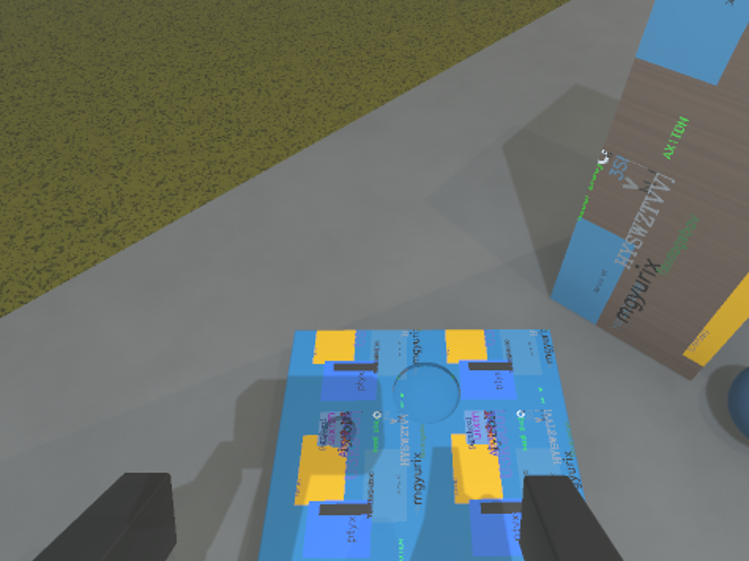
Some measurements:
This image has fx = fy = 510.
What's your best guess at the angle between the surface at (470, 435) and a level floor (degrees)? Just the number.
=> 0
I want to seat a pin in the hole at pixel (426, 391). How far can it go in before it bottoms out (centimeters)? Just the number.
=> 0.3
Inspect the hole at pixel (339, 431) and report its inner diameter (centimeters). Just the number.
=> 1.4
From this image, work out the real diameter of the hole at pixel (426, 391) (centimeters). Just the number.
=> 2.9
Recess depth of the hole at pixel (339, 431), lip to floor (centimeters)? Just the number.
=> 0.4
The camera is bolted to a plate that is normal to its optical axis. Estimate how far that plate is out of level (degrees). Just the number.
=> 39
